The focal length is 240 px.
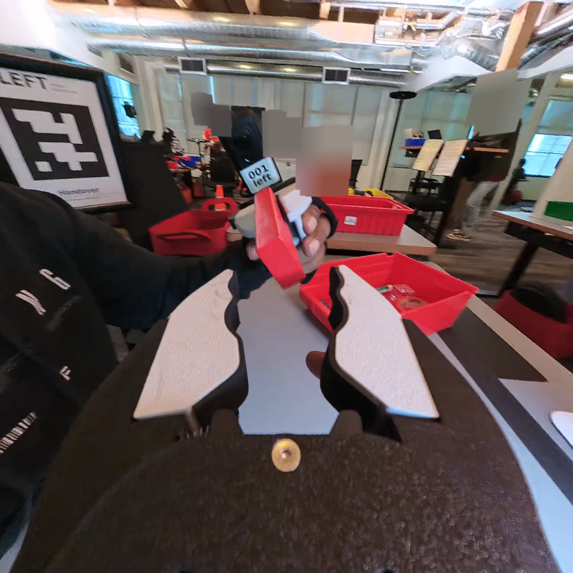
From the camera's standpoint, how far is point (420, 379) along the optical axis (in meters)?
0.069

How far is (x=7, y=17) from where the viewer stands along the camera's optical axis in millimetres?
3363

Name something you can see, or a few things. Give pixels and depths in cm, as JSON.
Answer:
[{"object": "long red tray", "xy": [369, 213], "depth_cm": 89.7}]

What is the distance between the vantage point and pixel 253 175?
0.929ft

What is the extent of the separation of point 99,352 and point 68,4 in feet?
21.567

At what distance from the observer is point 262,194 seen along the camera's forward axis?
0.599 ft

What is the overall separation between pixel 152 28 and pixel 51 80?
217.94 inches

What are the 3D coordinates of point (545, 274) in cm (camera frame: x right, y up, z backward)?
(290.0, 13.2, -268.7)

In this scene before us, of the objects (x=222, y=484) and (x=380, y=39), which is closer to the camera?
(x=222, y=484)

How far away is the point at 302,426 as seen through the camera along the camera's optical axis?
0.322 metres

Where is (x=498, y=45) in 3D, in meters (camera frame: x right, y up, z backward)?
(3.394, 3.848, -3.843)

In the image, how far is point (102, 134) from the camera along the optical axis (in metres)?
0.590

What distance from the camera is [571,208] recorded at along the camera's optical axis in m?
1.728

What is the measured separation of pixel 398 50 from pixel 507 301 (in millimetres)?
5647

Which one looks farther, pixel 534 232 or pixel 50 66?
pixel 534 232

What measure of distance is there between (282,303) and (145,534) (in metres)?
0.538

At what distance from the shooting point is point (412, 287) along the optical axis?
610 mm

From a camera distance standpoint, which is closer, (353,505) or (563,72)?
(353,505)
